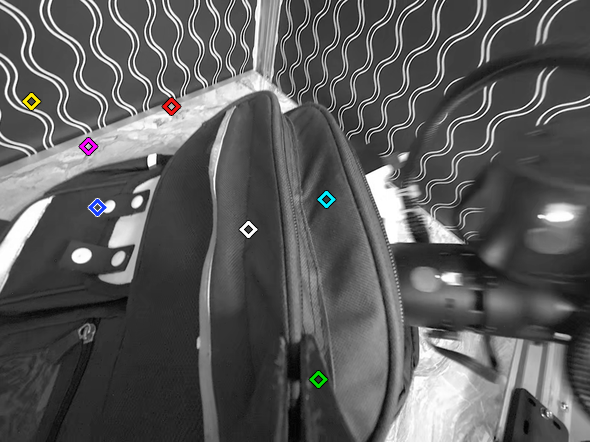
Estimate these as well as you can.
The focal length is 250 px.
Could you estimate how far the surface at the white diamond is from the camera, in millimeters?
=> About 121 mm
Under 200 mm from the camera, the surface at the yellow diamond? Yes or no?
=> No
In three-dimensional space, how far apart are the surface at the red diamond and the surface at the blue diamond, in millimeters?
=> About 292 mm
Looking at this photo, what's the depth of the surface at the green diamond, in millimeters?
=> About 72 mm
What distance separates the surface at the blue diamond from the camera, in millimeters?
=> About 276 mm
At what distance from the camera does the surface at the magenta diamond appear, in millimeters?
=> About 408 mm
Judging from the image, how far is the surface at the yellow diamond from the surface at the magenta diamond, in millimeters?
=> About 80 mm
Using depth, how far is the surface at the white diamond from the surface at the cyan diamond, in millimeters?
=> About 41 mm
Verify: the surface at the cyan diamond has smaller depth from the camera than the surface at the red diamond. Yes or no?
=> Yes
